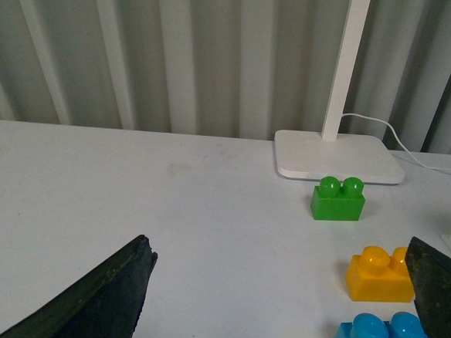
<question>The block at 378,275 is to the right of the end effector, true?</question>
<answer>yep</answer>
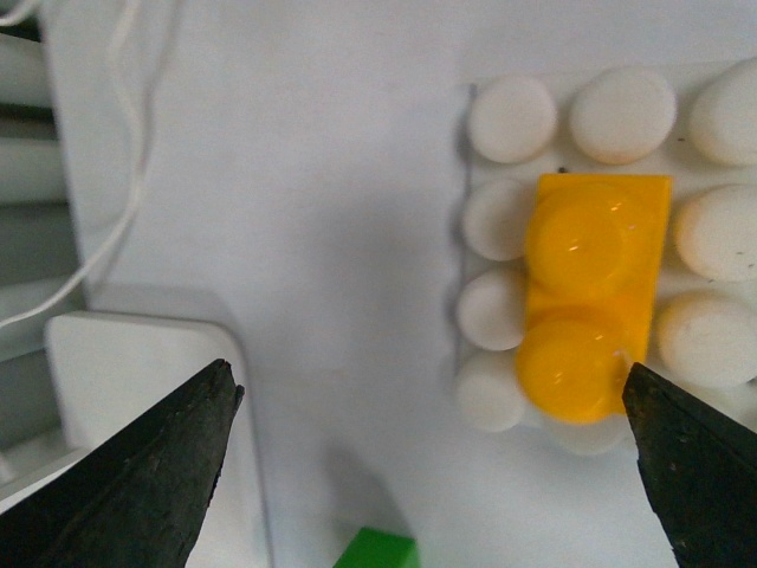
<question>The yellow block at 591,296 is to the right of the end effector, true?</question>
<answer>yep</answer>
